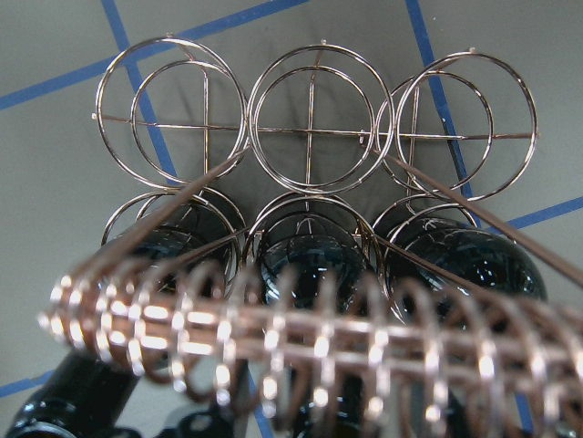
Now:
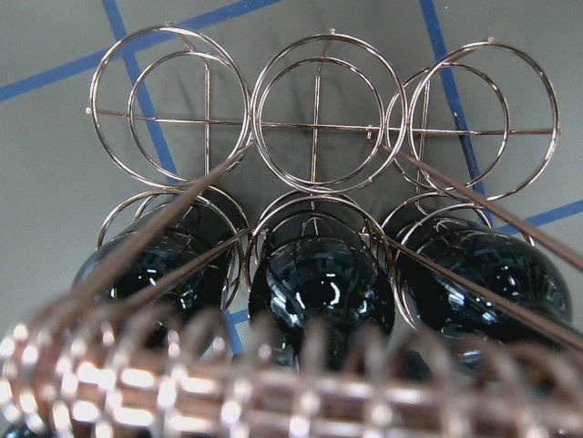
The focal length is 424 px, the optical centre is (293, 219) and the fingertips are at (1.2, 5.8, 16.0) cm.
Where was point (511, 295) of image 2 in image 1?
[489, 285]
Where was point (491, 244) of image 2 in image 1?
[473, 240]
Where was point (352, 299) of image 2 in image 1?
[341, 291]
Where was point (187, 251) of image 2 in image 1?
[187, 248]
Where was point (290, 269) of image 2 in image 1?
[283, 264]
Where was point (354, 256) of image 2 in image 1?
[345, 253]
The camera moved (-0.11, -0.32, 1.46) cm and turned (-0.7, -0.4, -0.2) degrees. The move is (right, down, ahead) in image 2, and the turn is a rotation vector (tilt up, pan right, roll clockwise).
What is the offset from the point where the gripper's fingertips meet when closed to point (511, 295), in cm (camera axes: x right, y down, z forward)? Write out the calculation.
Same point in image 1: (489, 285)
Lens distortion: small
Corrected for the turn = (489, 285) rotated by (0.7, 0.4, 0.2) degrees = (492, 281)
Parallax in x = 492 - 511 = -19 px
Pixels from centre = 492 - 293 = 199 px
Depth = (focal length · move right - pixels from centre · move ahead) / parallax = (424 · (-0.11) - 199 · 1.46) / (-19) = (-46.64 - 290.54) / (-19) = -337.18 / (-19) = 17.7 cm
Right of the camera = (x - centre x) · depth / focal length = (511 - 293) · 17.7 / 424 = 9.1 cm
Down from the camera = (y - centre y) · depth / focal length = (295 - 219) · 17.7 / 424 = 3.2 cm
Offset = (right, down, depth) - fingertips = (9.1, 3.2, 17.7) - (1.2, 5.8, 16.0) = (7.9, -2.6, 1.7) cm
Between the fingers? no
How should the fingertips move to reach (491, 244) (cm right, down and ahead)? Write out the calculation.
Same point in image 1: (473, 240)
Lens distortion: small
Corrected for the turn = (473, 240) rotated by (0.7, 0.4, 0.2) degrees = (476, 235)
Parallax in x = 476 - 491 = -15 px
Pixels from centre = 476 - 293 = 183 px
Depth = (focal length · move right - pixels from centre · move ahead) / parallax = (424 · (-0.11) - 183 · 1.46) / (-15) = (-46.64 - 267.18) / (-15) = -313.82 / (-15) = 20.9 cm
Right of the camera = (x - centre x) · depth / focal length = (491 - 293) · 20.9 / 424 = 9.8 cm
Down from the camera = (y - centre y) · depth / focal length = (244 - 219) · 20.9 / 424 = 1.2 cm
Offset = (right, down, depth) - fingertips = (9.8, 1.2, 20.9) - (1.2, 5.8, 16.0) = (8.6, -4.6, 4.9) cm
Between the fingers? no
